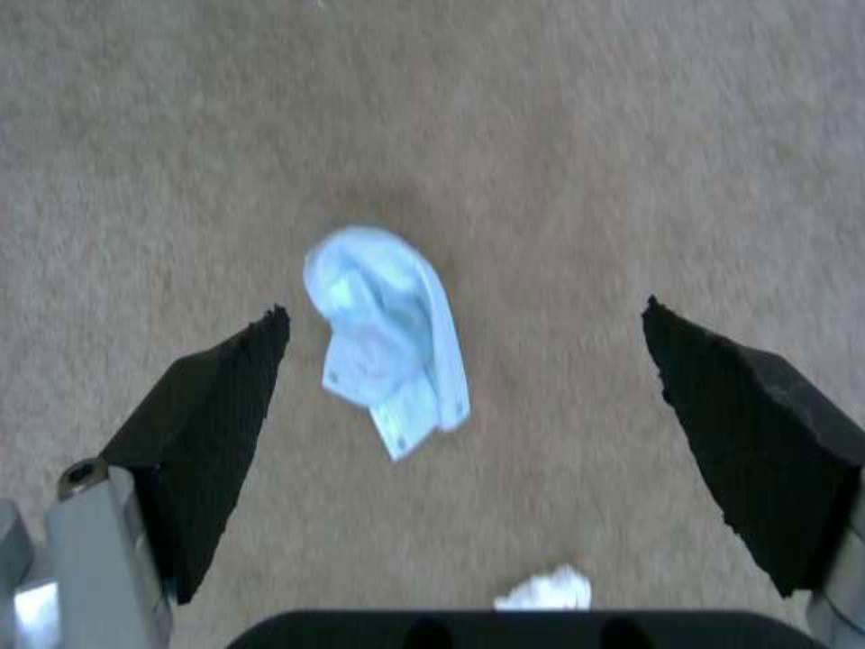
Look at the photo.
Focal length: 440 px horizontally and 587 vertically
Could you tell me the width of the blue mask?
Somewhere near 0.086 m.

distance camera the blue mask
The depth is 0.274 m.

